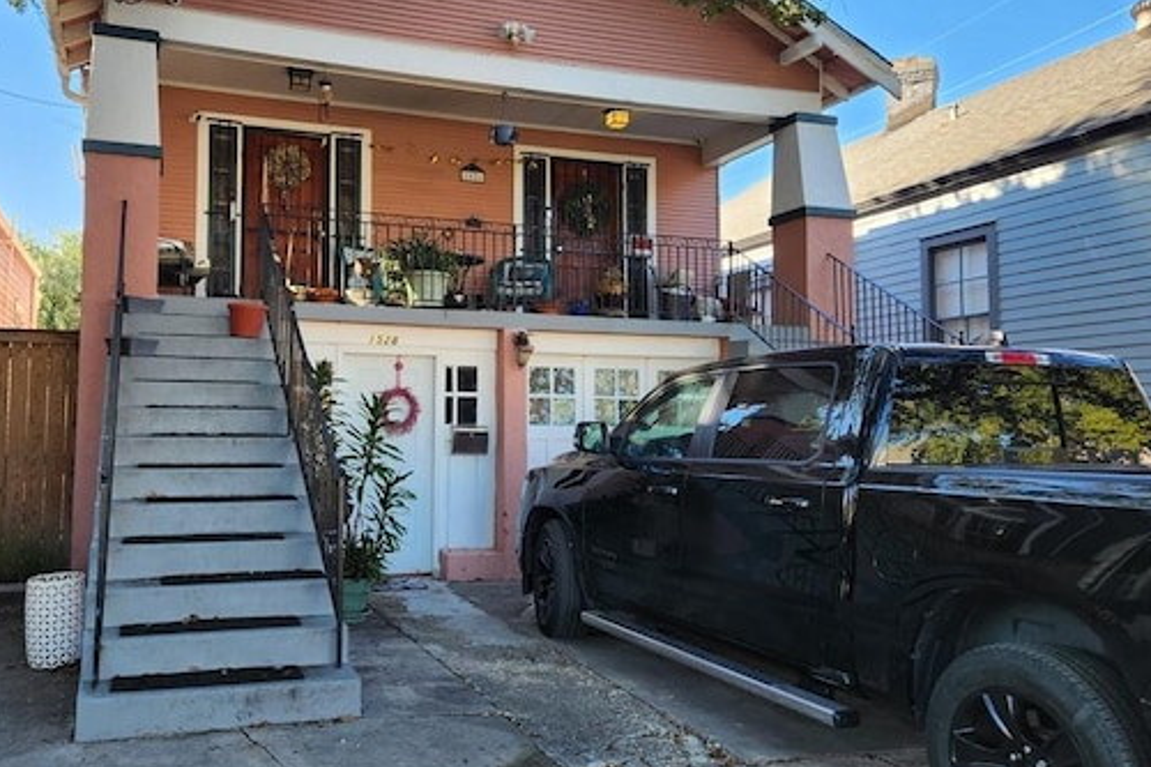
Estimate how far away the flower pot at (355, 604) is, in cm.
674.6
